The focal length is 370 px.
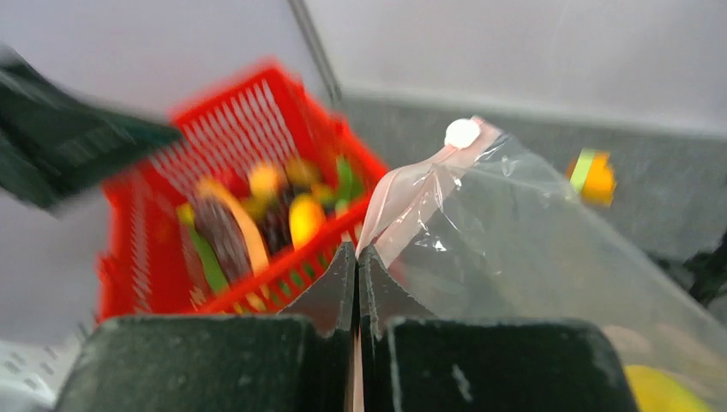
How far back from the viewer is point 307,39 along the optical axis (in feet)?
3.049

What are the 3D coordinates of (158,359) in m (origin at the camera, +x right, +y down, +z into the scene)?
(-0.018, 0.013, 0.032)

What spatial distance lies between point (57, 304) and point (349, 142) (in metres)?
0.657

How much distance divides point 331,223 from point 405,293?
0.253 metres

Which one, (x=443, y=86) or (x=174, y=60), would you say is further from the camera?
(x=443, y=86)

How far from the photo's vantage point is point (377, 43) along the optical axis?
834 millimetres

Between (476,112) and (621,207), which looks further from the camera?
(476,112)

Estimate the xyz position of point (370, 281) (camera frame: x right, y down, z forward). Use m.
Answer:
(0.002, 0.020, 0.100)

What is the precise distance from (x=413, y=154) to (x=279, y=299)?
1.497ft

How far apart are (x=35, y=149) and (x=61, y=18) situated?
53.3 centimetres

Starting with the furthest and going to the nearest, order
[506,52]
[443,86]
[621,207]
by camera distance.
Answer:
[443,86], [506,52], [621,207]

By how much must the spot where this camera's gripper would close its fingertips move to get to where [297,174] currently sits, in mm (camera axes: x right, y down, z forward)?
(-120, -79, 558)

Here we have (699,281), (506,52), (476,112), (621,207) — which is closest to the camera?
(699,281)

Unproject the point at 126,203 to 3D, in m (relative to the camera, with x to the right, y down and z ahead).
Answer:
(-0.335, -0.005, 0.524)

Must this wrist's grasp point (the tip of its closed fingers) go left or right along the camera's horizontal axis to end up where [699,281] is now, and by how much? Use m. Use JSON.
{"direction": "right", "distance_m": 0.347}

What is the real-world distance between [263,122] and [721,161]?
28.36 inches

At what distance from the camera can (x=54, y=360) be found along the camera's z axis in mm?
425

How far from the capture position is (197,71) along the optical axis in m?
0.753

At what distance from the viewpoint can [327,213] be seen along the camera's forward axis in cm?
57.6

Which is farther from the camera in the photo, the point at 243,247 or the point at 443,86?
the point at 443,86

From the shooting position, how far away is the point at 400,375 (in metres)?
0.031

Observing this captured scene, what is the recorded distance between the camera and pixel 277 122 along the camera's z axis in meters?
0.702

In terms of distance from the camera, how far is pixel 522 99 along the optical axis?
0.720 meters

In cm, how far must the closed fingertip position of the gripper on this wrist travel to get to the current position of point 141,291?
38.6

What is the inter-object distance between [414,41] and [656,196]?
51.9 centimetres

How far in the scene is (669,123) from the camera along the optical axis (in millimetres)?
587

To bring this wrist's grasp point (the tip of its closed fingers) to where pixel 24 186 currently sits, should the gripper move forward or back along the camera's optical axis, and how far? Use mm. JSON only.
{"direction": "forward", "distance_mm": 50}
